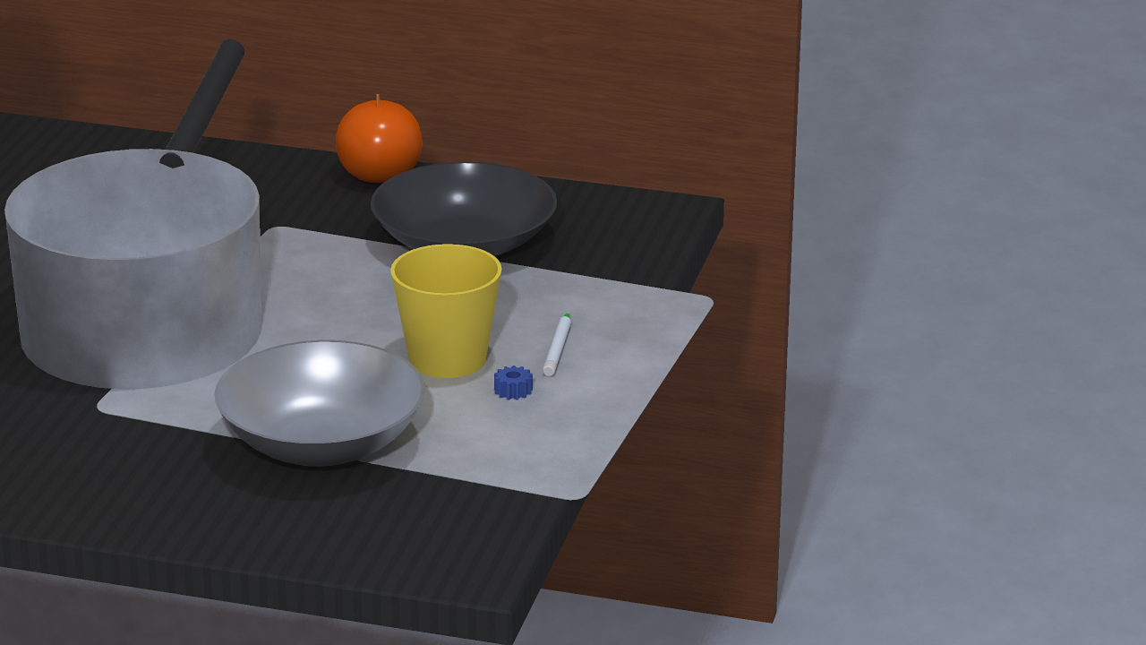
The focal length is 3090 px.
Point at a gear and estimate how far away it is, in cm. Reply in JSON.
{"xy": [513, 382], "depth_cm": 239.7}
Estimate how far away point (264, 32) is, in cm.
307.5
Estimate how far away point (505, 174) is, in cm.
268.6
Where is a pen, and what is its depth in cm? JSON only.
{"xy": [557, 345], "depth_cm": 246.0}
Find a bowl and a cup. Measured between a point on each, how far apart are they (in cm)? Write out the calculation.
Bowl: pixel (320, 400), depth ≈ 238.2 cm
Cup: pixel (447, 306), depth ≈ 238.8 cm
Difference in the image plane ≈ 12.2 cm
Depth difference = 238.8 - 238.2 = 0.6 cm
Distance = √(difference in the image plane² + depth difference²) = √(12.2² + 0.6²) = 12.2 cm
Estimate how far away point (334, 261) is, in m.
2.608
